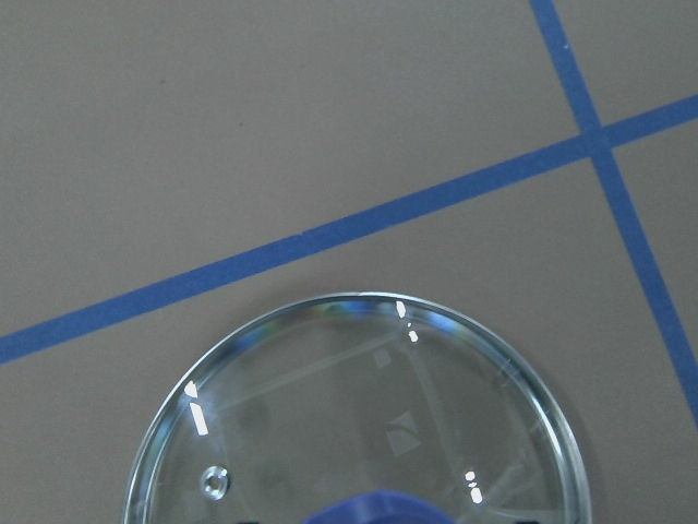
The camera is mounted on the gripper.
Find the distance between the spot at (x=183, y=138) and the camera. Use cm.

around 20.9 centimetres

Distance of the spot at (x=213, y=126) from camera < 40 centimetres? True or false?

true

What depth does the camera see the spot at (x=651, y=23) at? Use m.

around 0.226 metres

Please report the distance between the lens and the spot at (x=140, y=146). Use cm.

around 20.8 centimetres

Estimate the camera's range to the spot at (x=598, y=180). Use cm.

around 21.8 centimetres

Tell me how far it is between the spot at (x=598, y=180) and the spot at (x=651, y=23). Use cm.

around 7.8 centimetres

